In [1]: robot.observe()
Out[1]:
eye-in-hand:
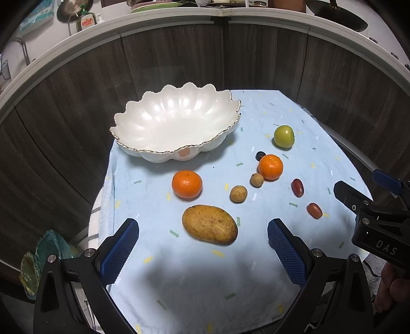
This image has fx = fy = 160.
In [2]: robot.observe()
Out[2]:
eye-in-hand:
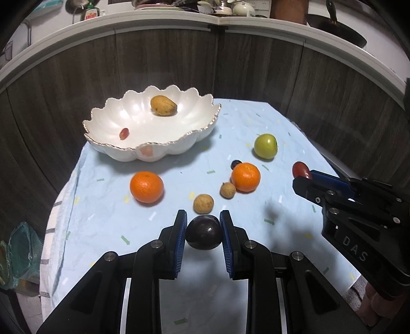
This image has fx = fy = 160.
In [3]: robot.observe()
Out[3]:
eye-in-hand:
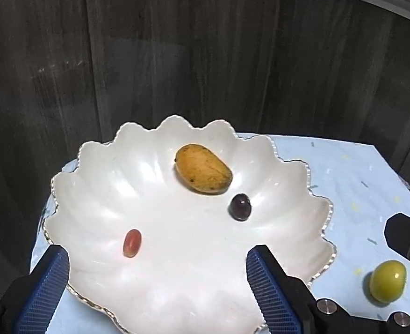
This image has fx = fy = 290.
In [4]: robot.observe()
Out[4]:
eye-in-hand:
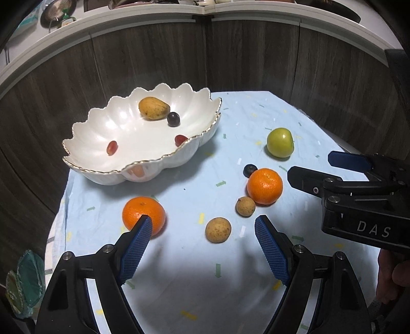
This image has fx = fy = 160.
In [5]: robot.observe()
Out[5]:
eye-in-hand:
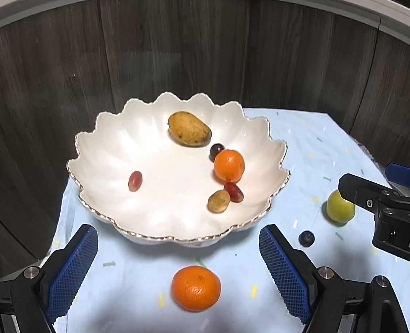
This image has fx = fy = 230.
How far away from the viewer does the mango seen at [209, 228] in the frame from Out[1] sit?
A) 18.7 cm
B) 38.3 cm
A
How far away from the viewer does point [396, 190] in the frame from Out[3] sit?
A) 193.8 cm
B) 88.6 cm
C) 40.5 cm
C
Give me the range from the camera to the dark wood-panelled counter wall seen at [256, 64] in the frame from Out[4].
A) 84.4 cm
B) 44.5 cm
B
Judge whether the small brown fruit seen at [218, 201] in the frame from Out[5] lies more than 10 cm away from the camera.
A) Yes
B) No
A
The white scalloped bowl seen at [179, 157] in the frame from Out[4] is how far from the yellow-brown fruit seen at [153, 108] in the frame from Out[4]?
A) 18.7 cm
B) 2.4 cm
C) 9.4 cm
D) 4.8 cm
A
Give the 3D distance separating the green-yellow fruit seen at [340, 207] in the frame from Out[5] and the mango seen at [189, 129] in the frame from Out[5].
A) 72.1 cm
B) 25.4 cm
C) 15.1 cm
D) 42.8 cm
B
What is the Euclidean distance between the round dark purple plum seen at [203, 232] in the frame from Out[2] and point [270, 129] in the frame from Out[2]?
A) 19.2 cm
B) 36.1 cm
B
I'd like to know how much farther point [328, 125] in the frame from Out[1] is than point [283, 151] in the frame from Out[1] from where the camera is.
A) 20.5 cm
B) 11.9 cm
B
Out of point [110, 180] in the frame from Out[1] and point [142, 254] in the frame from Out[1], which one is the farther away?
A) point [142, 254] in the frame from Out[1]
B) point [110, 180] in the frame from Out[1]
B
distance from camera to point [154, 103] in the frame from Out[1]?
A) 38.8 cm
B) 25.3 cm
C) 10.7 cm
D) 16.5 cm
A
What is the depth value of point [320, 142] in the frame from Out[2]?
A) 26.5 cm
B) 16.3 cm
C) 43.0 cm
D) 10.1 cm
C
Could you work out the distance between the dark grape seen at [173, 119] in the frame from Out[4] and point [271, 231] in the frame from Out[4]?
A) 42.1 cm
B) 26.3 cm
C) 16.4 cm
B
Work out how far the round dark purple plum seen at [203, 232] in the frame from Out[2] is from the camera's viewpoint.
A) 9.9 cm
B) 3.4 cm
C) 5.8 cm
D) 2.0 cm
A
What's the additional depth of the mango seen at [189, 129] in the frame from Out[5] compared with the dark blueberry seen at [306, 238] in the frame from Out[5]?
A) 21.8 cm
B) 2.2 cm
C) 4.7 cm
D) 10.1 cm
D
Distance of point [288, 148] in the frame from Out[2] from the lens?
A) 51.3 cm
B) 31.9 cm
B
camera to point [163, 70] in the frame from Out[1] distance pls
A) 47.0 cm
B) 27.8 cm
A
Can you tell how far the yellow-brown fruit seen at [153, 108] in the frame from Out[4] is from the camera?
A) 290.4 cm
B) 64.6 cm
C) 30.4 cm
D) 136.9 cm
C
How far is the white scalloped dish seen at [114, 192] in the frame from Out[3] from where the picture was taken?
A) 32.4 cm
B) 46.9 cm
A
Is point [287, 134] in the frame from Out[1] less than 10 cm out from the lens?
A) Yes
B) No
B
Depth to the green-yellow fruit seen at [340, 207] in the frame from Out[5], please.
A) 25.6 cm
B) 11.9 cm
A
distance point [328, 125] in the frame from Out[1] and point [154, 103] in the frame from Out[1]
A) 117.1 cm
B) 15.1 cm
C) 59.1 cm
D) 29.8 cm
C
